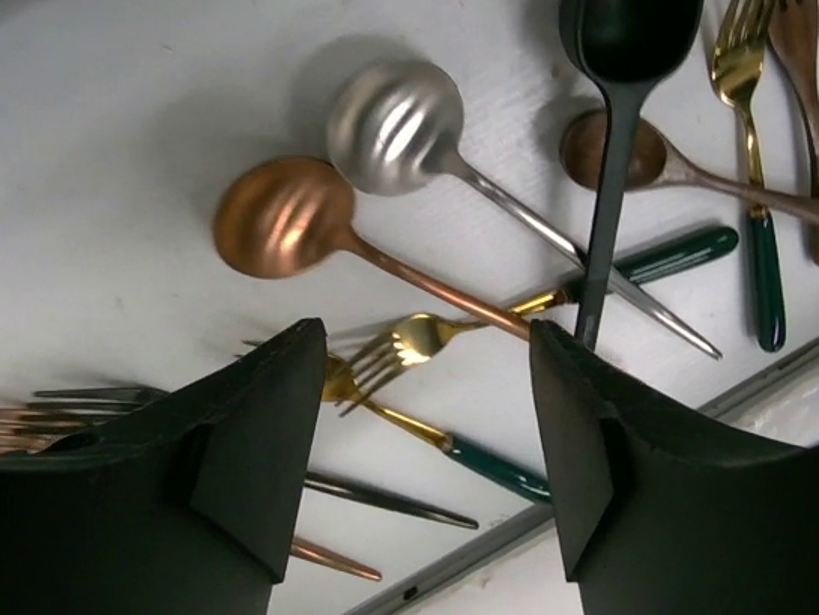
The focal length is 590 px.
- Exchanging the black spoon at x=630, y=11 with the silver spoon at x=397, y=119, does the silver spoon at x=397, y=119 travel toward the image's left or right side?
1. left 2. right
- 2. right
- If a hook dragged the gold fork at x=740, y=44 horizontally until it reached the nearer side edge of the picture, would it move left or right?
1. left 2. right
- 2. right
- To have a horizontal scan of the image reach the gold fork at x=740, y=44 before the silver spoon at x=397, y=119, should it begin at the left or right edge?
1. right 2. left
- 1. right
